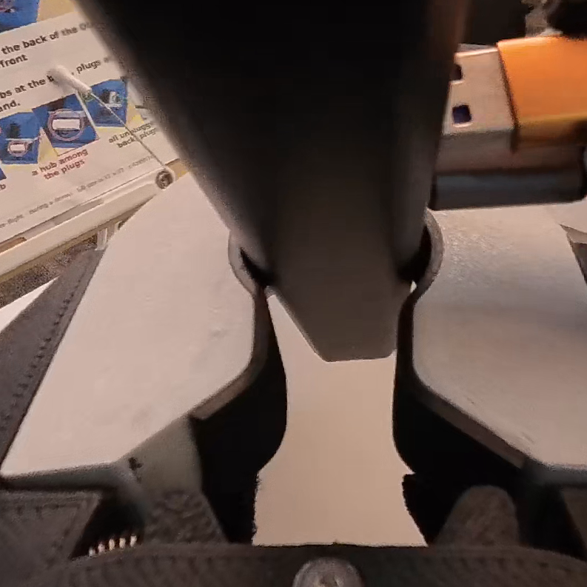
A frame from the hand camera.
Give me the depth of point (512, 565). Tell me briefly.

55 mm or so.

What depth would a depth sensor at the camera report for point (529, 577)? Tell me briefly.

Looks like 55 mm.

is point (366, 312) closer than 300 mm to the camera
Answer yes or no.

Yes.

